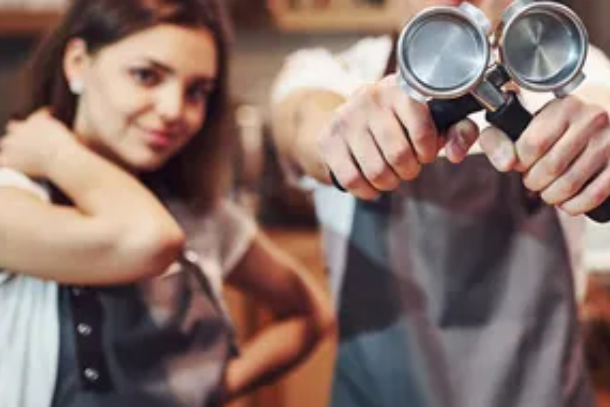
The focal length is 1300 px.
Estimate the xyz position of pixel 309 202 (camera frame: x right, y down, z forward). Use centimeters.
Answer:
(1, 0, 410)

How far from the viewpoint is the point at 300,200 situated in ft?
13.5

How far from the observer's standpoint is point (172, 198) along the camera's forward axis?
6.62ft

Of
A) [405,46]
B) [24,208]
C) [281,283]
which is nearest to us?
[405,46]

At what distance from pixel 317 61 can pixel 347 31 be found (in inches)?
174

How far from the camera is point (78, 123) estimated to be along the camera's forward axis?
1956mm

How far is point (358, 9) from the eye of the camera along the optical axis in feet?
19.2

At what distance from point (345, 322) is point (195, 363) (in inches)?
8.8

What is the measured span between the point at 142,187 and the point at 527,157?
73 cm

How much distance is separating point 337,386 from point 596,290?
1292 mm

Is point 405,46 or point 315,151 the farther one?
point 315,151

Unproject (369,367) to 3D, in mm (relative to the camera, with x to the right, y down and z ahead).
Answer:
(92, 232, 1860)

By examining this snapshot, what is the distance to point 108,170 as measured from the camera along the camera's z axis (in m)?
1.85

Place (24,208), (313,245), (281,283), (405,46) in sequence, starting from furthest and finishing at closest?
(313,245) → (281,283) → (24,208) → (405,46)

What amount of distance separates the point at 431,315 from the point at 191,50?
1.69 ft

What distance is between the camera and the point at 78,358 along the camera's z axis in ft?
5.98

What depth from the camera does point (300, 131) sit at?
185cm

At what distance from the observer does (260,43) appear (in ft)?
18.0

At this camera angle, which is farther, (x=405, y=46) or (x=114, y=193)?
(x=114, y=193)

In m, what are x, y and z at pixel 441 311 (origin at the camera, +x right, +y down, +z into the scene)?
(0.19, 0.15, 1.84)

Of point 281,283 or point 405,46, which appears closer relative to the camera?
point 405,46

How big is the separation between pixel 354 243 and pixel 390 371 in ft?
0.62

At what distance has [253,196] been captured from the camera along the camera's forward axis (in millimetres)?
3790
